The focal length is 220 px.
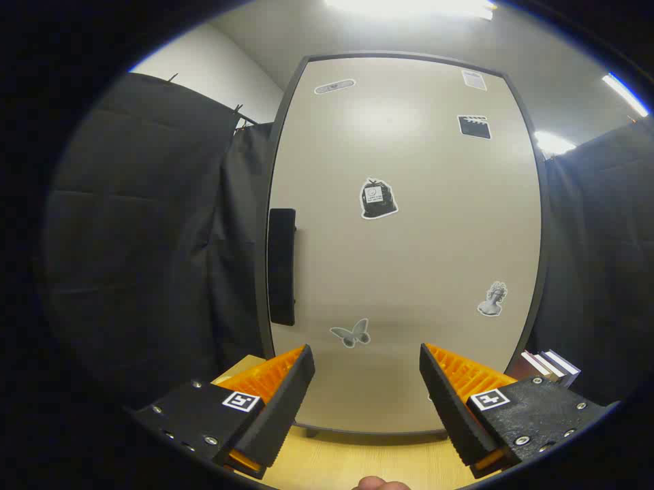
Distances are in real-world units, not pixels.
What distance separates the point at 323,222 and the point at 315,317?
128mm

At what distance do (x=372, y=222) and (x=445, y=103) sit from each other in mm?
220

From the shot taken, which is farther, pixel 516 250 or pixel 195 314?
pixel 195 314

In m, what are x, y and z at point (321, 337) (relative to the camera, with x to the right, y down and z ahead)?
(-0.011, 0.131, 0.255)

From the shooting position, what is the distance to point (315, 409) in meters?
0.269

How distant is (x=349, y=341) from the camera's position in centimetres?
24.7

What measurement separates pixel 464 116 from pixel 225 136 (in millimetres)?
1517

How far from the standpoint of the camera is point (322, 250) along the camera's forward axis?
0.821 ft

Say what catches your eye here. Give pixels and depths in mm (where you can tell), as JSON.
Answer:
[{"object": "butterfly", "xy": [349, 336], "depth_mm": 247}, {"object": "handle", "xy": [282, 267], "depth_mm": 239}, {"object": "pale wooden table", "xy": [345, 463]}, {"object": "bust", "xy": [492, 300], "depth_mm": 202}, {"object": "cabinet", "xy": [406, 224], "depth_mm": 227}]

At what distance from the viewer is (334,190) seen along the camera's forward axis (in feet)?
0.806

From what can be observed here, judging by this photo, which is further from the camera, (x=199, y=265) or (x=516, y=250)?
(x=199, y=265)

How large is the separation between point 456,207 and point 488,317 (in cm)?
15.8

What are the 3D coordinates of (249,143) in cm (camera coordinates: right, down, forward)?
(-54.1, -75.2, 127.6)

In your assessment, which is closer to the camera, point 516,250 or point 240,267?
point 516,250

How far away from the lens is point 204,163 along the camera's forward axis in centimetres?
112.1

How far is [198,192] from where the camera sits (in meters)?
1.097

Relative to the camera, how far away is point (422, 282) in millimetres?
224

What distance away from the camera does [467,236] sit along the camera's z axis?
21.0 cm
